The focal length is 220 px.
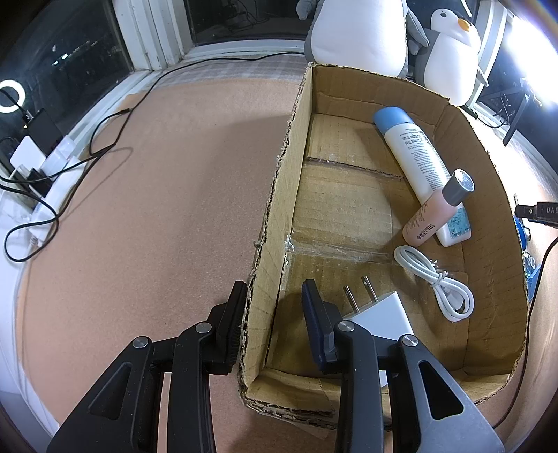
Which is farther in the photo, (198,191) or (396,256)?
(198,191)

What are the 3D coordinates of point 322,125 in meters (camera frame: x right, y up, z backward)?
(0.048, 0.110, -0.197)

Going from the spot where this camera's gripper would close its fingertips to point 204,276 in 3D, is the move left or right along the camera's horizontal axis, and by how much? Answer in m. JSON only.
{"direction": "left", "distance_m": 0.049}

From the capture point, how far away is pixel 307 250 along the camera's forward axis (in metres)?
0.143

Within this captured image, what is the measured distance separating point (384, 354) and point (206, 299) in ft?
0.366

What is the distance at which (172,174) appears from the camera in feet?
0.601

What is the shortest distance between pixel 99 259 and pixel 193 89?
0.280 meters

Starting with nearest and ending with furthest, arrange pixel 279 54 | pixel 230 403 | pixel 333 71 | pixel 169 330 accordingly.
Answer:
pixel 230 403 < pixel 169 330 < pixel 333 71 < pixel 279 54

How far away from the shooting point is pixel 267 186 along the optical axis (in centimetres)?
17.0

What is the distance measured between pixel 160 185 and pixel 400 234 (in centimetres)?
21.0

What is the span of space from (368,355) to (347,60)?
357 mm

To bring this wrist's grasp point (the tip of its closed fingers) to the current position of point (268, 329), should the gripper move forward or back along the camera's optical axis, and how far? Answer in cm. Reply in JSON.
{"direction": "back", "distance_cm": 2.3}

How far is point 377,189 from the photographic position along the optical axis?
0.534 feet

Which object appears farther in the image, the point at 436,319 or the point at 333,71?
the point at 333,71

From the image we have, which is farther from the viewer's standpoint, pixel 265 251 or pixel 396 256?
pixel 396 256

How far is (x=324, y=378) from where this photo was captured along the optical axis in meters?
0.104

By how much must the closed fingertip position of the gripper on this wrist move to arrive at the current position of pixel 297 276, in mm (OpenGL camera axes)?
(14, 7, -4)

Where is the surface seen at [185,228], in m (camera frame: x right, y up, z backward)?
(-0.070, 0.003, -0.157)

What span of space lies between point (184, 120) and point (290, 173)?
0.613 feet

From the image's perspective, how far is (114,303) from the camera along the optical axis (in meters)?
0.131

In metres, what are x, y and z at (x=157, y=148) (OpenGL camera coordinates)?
(-0.132, 0.095, -0.203)

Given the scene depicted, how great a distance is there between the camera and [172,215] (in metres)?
0.163

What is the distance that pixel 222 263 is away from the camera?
14.4 centimetres

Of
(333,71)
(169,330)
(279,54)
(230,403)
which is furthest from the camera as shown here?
(279,54)

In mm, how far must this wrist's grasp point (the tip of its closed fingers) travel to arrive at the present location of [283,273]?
11

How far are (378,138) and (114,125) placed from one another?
0.381m

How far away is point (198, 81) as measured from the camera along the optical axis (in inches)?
11.14
